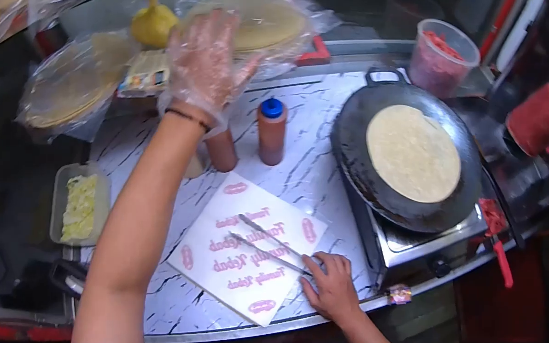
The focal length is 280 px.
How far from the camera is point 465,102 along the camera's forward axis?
0.73m

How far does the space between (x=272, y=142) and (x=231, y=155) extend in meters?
0.10

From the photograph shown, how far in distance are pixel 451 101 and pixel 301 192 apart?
0.57m

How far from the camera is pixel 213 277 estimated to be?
548 mm

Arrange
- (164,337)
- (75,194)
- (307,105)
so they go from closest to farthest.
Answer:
(164,337) → (75,194) → (307,105)

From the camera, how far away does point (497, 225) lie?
1.742 ft

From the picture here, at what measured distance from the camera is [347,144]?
511 mm

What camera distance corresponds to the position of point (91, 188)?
1.940 feet

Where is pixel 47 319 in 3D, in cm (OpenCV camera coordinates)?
(-46.1, 30.8, 38.1)

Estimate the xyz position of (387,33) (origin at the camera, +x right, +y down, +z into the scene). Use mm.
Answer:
(423, -501, 888)

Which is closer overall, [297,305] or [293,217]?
[297,305]

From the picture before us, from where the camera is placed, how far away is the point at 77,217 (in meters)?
0.55

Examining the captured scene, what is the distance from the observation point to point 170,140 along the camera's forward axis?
1.069 ft

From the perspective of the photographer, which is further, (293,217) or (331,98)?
(331,98)

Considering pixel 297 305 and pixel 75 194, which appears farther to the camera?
pixel 75 194

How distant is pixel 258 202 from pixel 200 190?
0.446 feet

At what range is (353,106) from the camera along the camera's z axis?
1.820 feet

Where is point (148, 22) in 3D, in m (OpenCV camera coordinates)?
(-0.233, -0.286, 0.445)

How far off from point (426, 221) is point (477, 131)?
0.55 metres

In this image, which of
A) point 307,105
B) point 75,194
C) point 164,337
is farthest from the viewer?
point 307,105

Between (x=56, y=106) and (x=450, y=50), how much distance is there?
1007mm

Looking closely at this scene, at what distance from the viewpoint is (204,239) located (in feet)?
1.90

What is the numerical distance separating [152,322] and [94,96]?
1.535 feet
